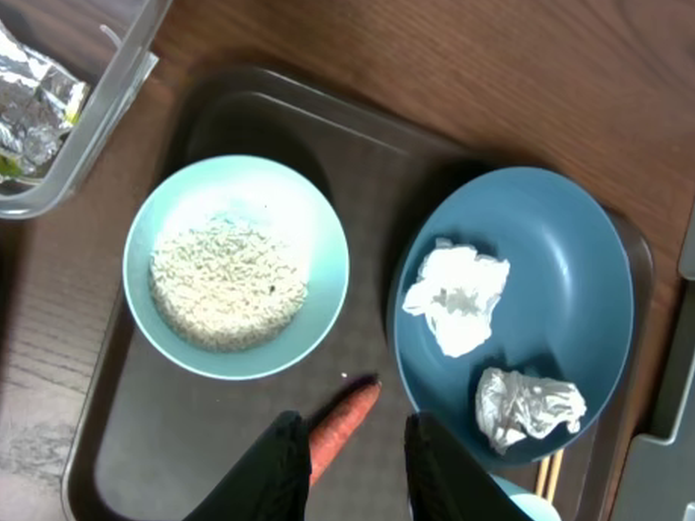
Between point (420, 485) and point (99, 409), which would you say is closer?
point (420, 485)

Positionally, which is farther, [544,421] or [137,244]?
[544,421]

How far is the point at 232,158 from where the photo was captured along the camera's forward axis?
259 millimetres

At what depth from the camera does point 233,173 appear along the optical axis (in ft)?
0.925

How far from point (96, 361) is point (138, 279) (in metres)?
0.063

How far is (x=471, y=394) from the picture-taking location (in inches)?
14.44

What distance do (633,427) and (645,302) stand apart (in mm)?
115

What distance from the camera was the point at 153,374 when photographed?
29.2cm

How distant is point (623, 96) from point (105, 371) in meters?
0.458

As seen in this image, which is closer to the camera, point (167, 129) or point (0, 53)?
point (0, 53)

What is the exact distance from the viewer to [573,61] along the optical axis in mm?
406

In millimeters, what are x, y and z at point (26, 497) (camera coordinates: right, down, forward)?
(-179, 132, 273)

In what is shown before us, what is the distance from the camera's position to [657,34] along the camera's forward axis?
1.447 feet

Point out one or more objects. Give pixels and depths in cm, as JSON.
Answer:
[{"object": "carrot", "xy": [347, 421], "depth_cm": 31.7}]

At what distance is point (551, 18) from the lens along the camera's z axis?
0.397 meters

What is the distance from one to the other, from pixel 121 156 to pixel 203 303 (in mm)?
99

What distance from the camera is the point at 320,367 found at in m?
0.329

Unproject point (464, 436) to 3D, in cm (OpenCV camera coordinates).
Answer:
(8.0, 12.0, 33.3)
